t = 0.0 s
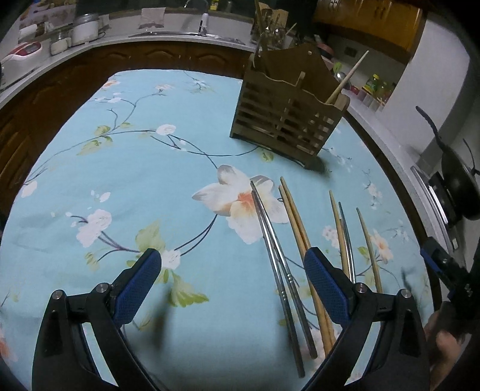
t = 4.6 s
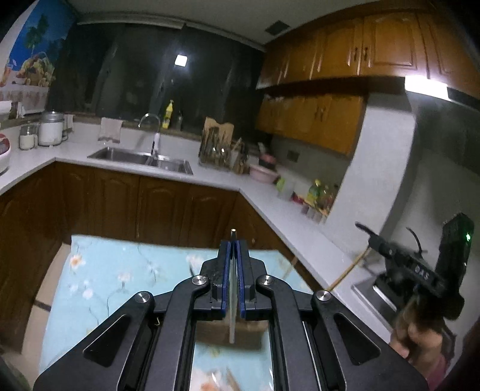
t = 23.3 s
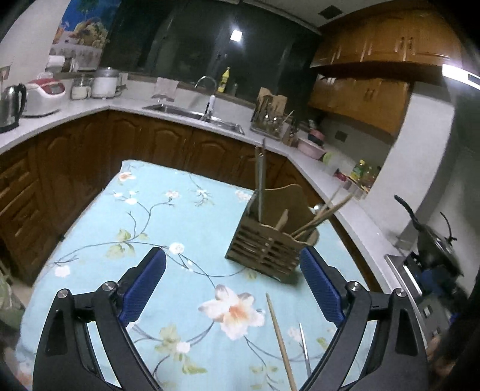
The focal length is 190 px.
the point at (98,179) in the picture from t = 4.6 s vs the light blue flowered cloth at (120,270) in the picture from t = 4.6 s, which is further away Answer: point at (98,179) in the picture from t = 4.6 s
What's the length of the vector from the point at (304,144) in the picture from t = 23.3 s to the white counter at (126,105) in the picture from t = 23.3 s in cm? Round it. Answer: 160
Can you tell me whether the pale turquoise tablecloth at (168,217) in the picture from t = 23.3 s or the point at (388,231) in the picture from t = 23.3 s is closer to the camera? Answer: pale turquoise tablecloth at (168,217) in the picture from t = 23.3 s
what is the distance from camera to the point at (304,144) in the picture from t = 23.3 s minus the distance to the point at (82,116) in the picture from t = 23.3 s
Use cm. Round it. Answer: 84
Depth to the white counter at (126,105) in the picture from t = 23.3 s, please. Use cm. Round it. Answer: 115
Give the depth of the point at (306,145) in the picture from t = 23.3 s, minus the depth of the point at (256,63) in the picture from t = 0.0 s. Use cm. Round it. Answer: 140
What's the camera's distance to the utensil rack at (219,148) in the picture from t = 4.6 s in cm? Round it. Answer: 158
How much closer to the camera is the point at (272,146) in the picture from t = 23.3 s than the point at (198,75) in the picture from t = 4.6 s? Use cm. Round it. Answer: 24
